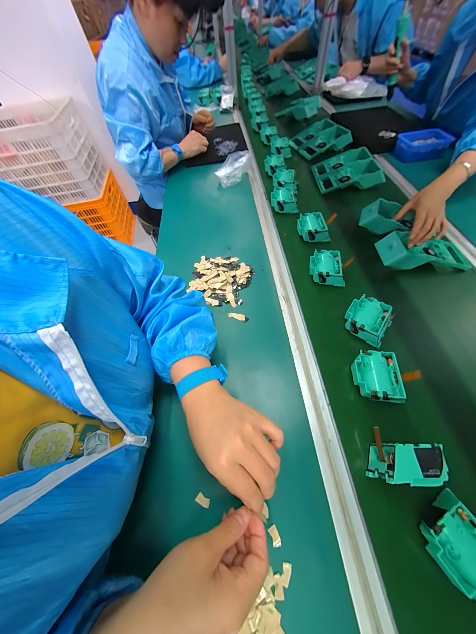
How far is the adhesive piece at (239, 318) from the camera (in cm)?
45.0
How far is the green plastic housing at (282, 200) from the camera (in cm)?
62.8
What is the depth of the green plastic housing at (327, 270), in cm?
48.1
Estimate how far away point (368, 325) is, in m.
0.386
